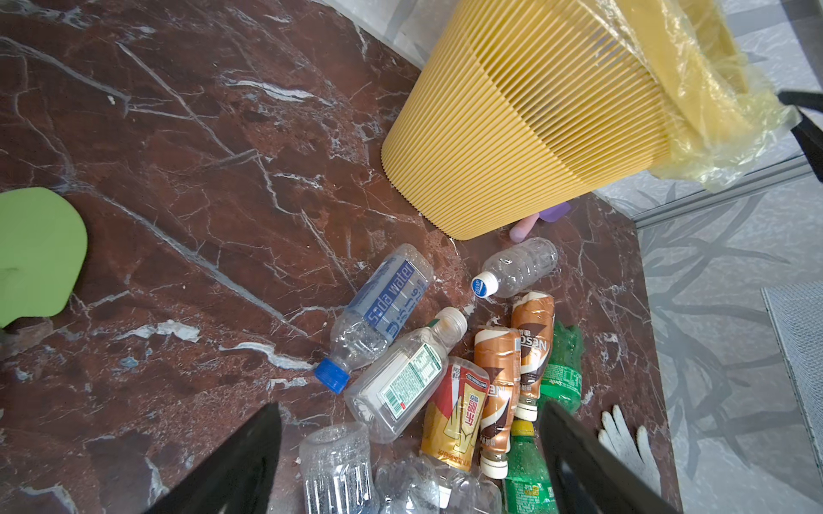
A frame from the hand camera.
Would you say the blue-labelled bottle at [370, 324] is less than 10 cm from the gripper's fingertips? no
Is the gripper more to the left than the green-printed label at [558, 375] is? yes
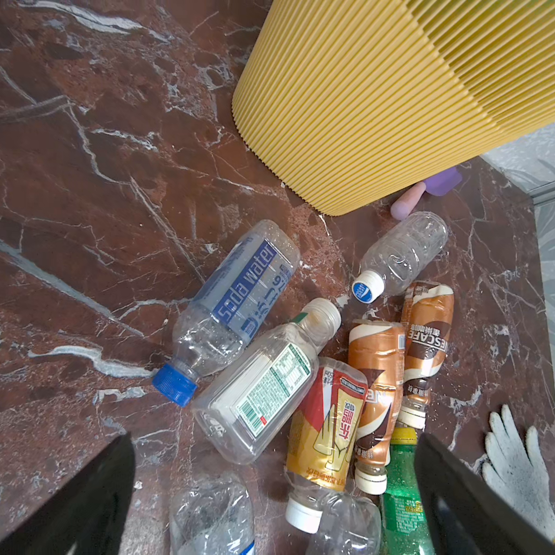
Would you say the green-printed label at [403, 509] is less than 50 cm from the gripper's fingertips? yes
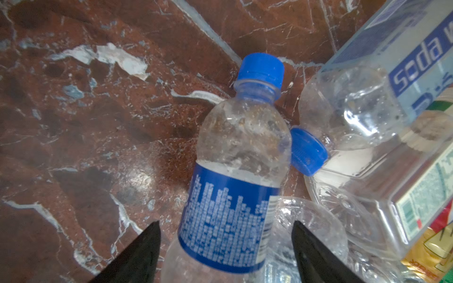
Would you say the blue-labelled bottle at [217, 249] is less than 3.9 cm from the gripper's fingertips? yes
